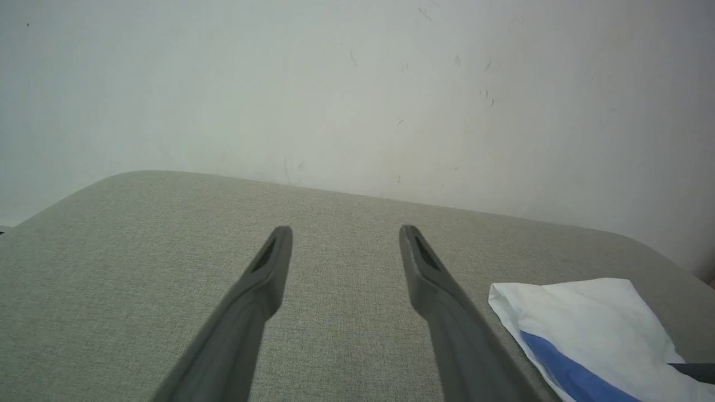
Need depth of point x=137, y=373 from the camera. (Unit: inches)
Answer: Looks like 7.4 in.
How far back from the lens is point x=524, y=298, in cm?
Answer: Somewhere near 29.5 cm.
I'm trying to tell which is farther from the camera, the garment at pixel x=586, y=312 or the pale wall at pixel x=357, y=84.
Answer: That would be the pale wall.
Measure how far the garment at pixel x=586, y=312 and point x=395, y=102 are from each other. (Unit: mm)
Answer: Around 452 mm, point to point.
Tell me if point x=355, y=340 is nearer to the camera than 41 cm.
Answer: Yes.
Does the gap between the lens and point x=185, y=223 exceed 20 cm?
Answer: Yes.
